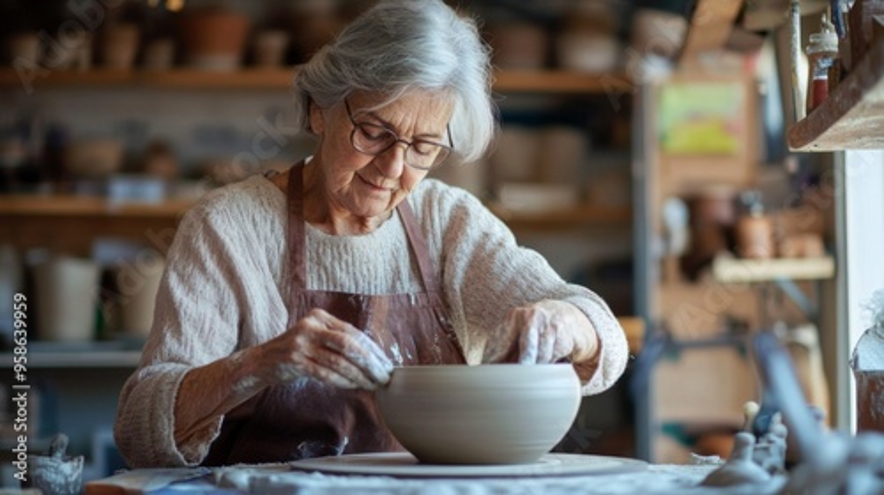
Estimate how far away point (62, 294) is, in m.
4.754
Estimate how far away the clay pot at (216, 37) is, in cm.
498.8
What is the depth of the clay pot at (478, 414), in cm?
175.2
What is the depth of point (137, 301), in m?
4.863
